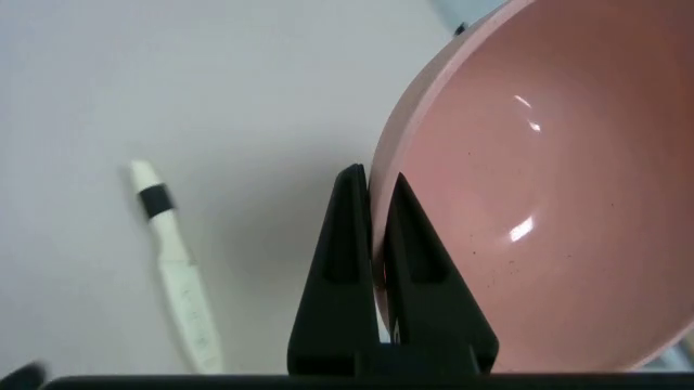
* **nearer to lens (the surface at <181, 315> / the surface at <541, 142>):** The surface at <541, 142>
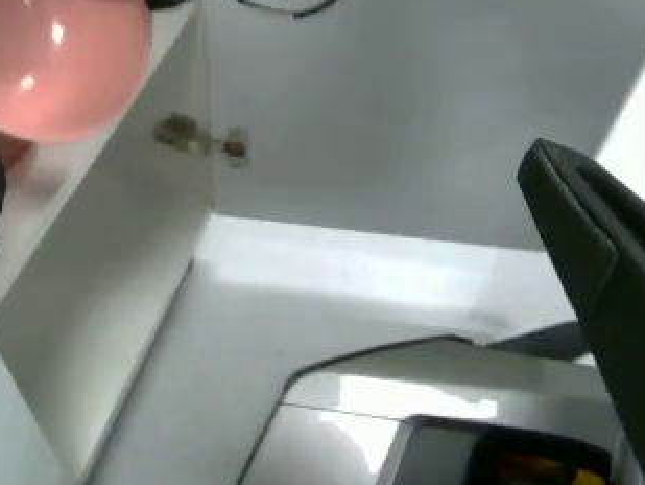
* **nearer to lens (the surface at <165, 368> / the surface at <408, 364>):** The surface at <408, 364>
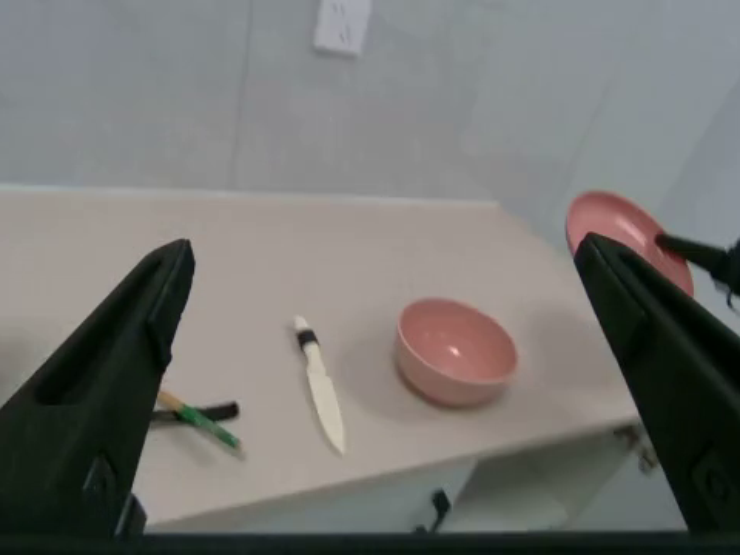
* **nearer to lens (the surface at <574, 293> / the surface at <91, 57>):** The surface at <91, 57>
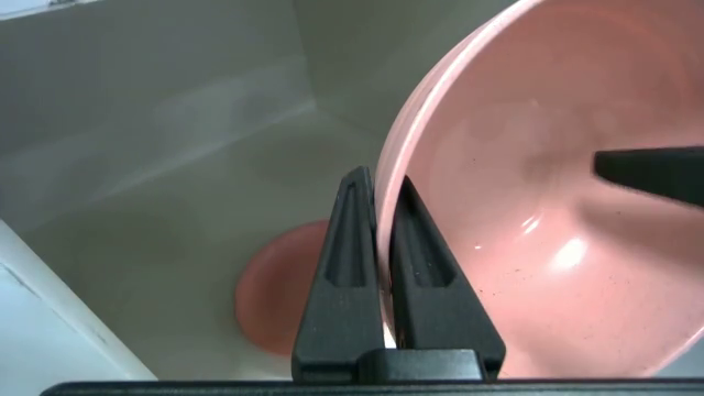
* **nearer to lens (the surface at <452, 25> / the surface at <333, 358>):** The surface at <333, 358>
